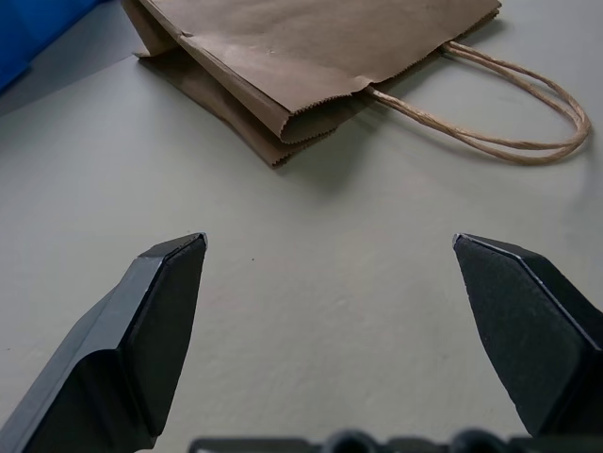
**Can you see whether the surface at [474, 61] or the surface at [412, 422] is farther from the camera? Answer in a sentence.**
When the surface at [474, 61] and the surface at [412, 422] are compared by camera distance, the farther is the surface at [474, 61].

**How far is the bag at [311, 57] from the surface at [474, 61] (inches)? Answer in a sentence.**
The vector from the bag at [311, 57] to the surface at [474, 61] has a length of 3.9 in.

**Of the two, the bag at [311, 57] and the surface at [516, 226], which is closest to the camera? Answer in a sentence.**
Of the bag at [311, 57] and the surface at [516, 226], the camera is closer to the surface at [516, 226].

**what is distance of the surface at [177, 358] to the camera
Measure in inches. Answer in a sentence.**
From the viewpoint of this photo, the surface at [177, 358] is 3.1 in away.

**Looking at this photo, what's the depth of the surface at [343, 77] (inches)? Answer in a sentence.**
The photo places the surface at [343, 77] at a depth of 7.6 in.

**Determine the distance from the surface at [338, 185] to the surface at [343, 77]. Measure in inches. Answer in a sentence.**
The surface at [343, 77] lies at a distance from the surface at [338, 185] of about 2.6 in.

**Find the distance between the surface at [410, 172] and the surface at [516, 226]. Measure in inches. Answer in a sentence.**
Measured in 3D, the distance from the surface at [410, 172] to the surface at [516, 226] is 2.0 in.

